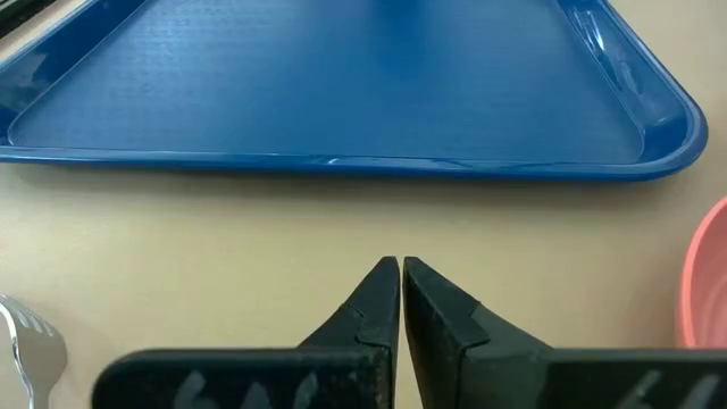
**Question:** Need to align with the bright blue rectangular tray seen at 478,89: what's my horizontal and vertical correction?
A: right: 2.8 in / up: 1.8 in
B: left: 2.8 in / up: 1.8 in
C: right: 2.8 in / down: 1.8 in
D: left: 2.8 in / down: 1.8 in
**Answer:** A

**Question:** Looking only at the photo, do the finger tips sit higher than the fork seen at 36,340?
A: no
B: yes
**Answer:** B

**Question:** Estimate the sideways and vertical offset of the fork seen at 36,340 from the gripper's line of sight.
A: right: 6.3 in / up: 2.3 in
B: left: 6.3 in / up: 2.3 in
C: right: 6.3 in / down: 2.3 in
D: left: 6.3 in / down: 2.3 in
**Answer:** D

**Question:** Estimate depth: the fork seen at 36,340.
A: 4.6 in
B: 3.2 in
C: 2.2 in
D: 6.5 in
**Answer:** D

